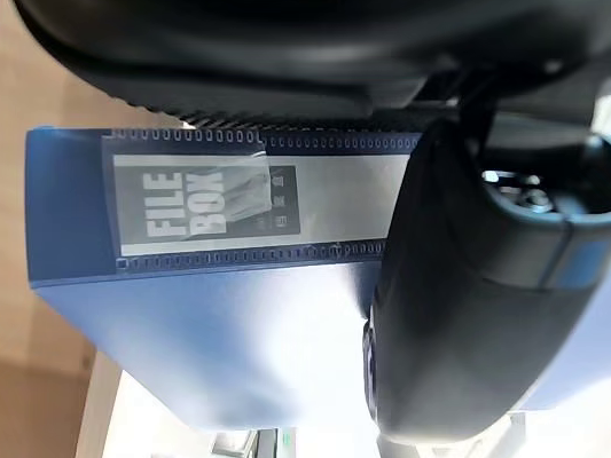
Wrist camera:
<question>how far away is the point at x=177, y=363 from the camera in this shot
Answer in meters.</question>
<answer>About 0.123 meters</answer>
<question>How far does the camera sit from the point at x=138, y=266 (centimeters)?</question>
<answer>About 8.1 centimeters</answer>
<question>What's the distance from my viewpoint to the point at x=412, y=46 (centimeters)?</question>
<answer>About 4.3 centimeters</answer>
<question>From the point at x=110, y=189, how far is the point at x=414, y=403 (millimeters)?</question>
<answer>About 84 millimeters</answer>
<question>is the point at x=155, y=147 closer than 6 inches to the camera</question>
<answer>Yes</answer>
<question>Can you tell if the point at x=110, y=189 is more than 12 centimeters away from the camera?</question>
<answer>No</answer>
